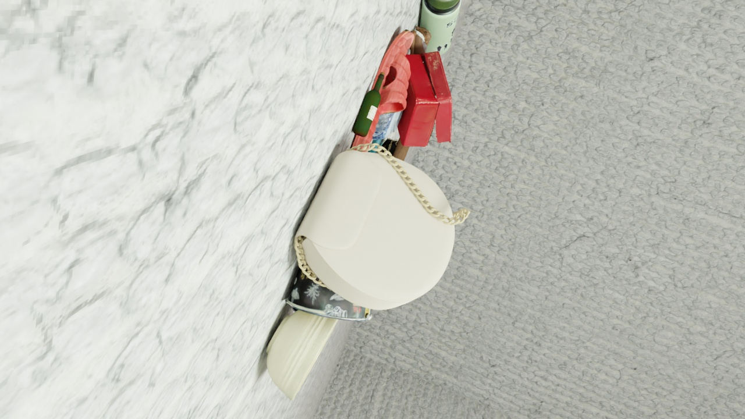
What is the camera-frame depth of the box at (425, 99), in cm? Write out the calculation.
Opposite edges: (426, 52), (423, 146)
True span across the line of sight ≈ 18.6 cm
Span in pixels = √((426 − 423)² + (146 − 52)²) = 94 px
Focal length ≈ 530 px
Depth = focal length × true span ÷ span in pixels = 530 × 18.6 ÷ 94 = 104.9 cm
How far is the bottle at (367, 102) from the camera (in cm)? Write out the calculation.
Opposite edges: (382, 73), (358, 135)
True span across the line of sight ≈ 10.5 cm
Span in pixels = √((382 − 358)² + (135 − 73)²) = 66 px
Depth = focal length × true span ÷ span in pixels = 530 × 10.5 ÷ 66 = 84.3 cm
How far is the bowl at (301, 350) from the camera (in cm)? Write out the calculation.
Opposite edges: (333, 319), (289, 399)
True span across the line of sight ≈ 14.5 cm
Span in pixels = √((333 − 289)² + (399 − 319)²) = 91 px
Depth = focal length × true span ÷ span in pixels = 530 × 14.5 ÷ 91 = 84.5 cm
